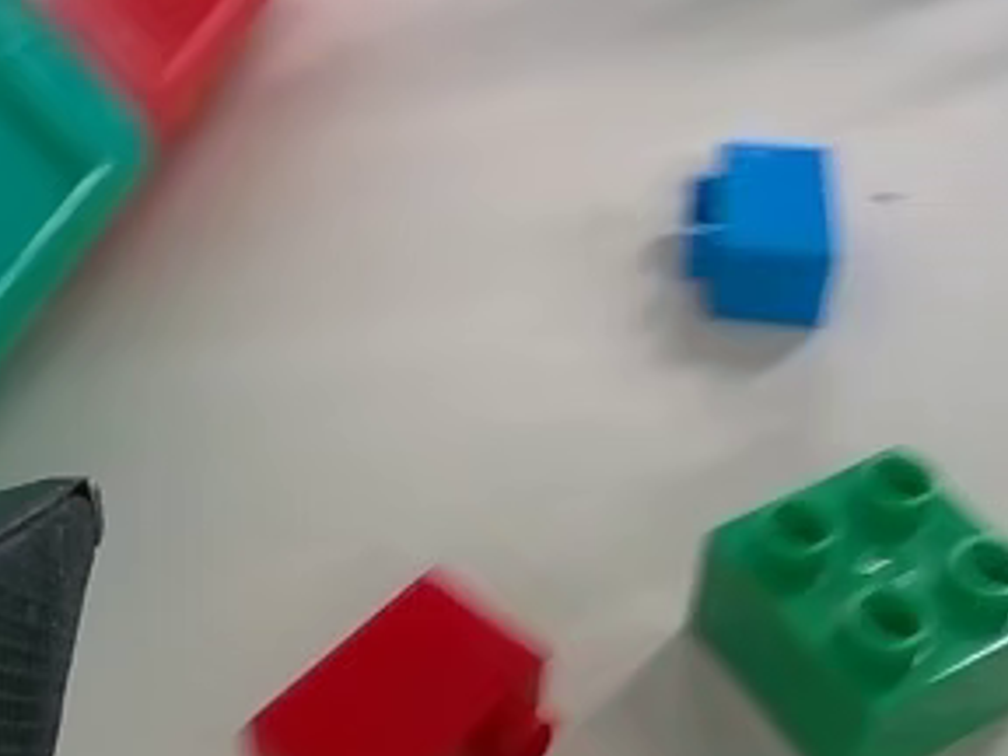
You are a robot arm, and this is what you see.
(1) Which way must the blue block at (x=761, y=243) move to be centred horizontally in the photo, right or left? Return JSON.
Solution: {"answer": "left"}
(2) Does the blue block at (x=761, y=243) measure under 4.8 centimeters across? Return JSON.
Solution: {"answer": true}
